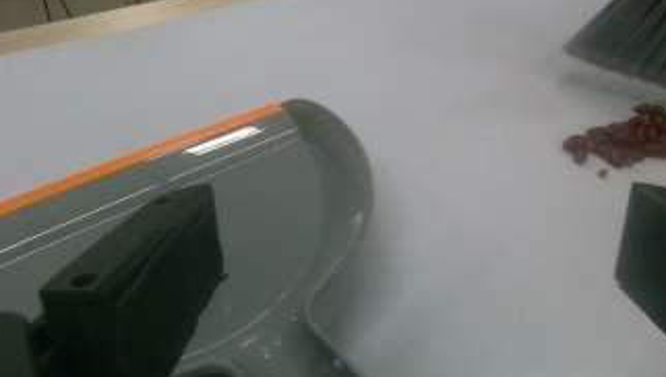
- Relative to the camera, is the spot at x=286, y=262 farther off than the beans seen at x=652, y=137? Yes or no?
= no
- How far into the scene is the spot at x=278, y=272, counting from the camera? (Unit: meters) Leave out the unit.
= 0.192
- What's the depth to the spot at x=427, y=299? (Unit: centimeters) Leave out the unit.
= 18.1
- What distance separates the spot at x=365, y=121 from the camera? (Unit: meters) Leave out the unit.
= 0.270
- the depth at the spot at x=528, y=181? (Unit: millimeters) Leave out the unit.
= 228
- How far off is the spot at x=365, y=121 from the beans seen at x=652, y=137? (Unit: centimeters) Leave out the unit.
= 17.0
